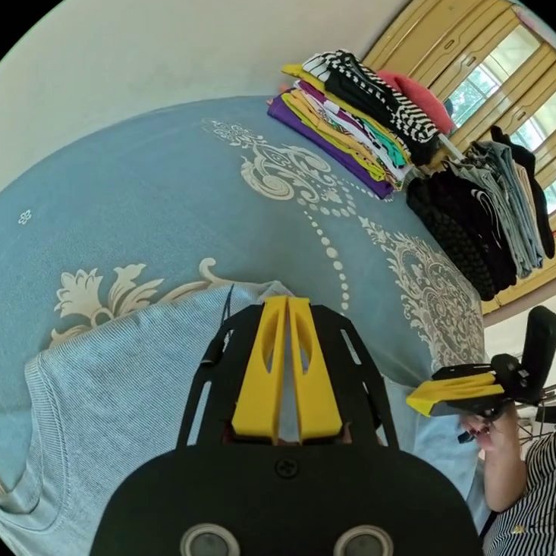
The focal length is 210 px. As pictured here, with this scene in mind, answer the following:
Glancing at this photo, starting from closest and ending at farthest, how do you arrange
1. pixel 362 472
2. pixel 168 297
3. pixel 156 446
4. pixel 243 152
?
pixel 362 472
pixel 156 446
pixel 168 297
pixel 243 152

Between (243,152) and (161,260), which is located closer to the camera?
(161,260)

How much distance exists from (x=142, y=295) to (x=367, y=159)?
1.724 feet

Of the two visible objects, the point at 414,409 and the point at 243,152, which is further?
the point at 243,152

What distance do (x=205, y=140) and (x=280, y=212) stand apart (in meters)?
0.199

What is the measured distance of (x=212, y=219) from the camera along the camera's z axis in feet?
0.796

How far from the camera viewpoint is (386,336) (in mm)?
255

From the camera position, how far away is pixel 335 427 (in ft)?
0.181

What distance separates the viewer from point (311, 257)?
271 mm

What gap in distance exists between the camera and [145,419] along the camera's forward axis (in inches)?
4.78

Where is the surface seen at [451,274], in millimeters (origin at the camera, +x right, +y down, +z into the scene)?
(446, -22, 439)

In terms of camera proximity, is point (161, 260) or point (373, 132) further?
point (373, 132)

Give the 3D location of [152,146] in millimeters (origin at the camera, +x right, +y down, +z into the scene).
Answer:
(-198, -213, 272)

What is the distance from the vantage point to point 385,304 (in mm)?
284

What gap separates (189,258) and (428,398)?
0.307 m

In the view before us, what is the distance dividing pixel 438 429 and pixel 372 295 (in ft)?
0.757

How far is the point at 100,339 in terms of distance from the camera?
13.3 cm

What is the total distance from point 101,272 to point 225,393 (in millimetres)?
186

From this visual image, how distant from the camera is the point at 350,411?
59 millimetres

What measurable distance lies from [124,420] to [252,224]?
9.52 inches

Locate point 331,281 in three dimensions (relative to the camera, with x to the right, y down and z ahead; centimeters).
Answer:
(6.8, 0.4, 26.4)

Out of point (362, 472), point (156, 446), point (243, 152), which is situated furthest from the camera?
point (243, 152)

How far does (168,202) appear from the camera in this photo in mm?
232
